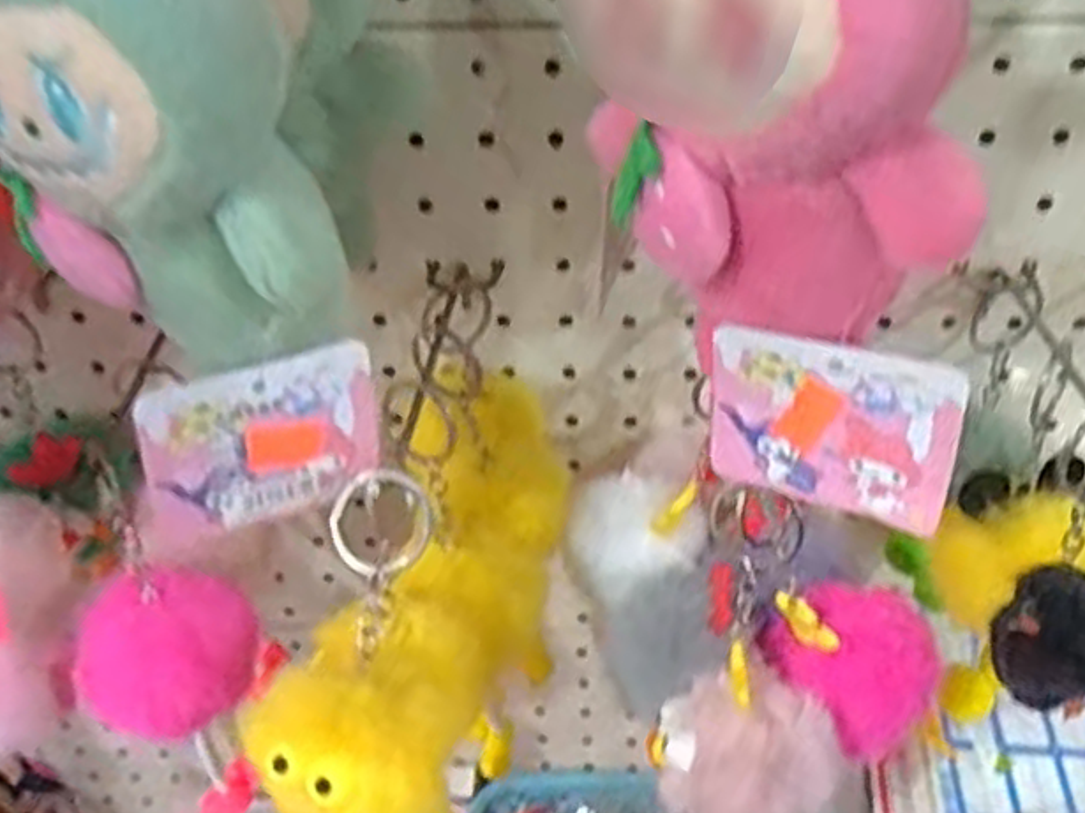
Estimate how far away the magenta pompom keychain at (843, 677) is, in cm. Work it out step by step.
Edges: (803, 588), (920, 726)
Physical span ≈ 6.1 cm
Span in the image = sqrt((920 - 803)^2 + (726 - 588)^2) = 181 px
Focal length ≈ 1100 px
Depth = focal length * physical span / span in the image = 1100 * 6.1 / 181 = 37.1 cm
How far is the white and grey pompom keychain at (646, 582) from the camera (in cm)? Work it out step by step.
Edges: (612, 473), (685, 689)
Physical span ≈ 8.2 cm
Span in the image = sqrt((685 - 612)^2 + (689 - 473)^2) = 228 px
Depth = focal length * physical span / span in the image = 1100 * 8.2 / 228 = 39.6 cm
